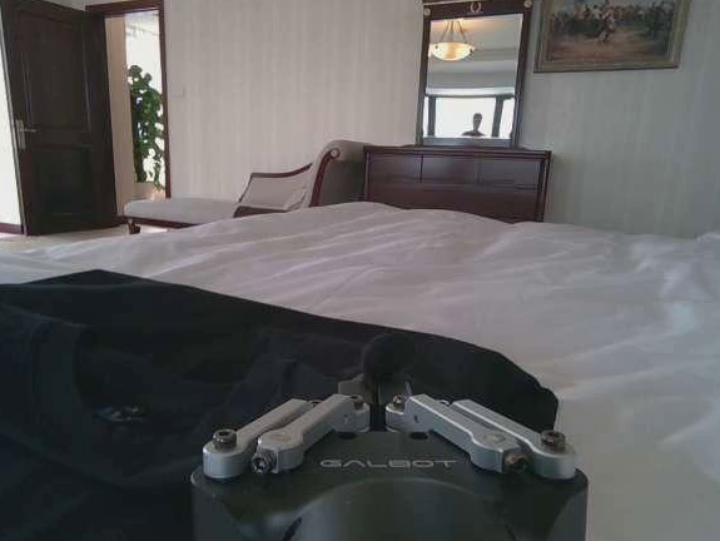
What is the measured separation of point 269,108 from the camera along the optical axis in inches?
156.92

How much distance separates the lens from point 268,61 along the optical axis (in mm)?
3913

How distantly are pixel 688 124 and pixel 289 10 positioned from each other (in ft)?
9.378

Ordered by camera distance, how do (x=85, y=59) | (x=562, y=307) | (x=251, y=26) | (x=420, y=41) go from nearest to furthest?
(x=562, y=307)
(x=420, y=41)
(x=251, y=26)
(x=85, y=59)

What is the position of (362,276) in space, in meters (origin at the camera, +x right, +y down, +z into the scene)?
(0.003, 0.008, 0.669)

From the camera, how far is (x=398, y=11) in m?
3.466

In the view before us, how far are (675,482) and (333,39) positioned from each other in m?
3.884

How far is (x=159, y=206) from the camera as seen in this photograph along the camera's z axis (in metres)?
3.685

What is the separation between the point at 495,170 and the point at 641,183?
97.5cm

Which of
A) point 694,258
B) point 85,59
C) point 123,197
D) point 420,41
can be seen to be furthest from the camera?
point 123,197

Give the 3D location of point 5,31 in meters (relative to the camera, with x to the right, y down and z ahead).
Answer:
(-2.869, -1.935, 3.882)

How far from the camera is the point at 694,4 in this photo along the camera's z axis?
9.341 ft

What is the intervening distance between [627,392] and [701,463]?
0.098 metres

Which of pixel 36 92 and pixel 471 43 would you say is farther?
pixel 36 92

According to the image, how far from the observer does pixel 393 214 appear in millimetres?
1397

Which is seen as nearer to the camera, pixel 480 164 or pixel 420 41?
pixel 480 164

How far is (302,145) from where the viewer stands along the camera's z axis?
394.2 centimetres

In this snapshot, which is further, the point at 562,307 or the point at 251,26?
the point at 251,26

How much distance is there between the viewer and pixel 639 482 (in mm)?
295

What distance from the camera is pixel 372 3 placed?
3522 millimetres

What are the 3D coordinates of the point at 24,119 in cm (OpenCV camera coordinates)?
(-285.4, -128.6, 406.9)

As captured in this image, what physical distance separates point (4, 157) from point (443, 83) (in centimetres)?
371.6

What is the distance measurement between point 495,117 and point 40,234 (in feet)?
12.970
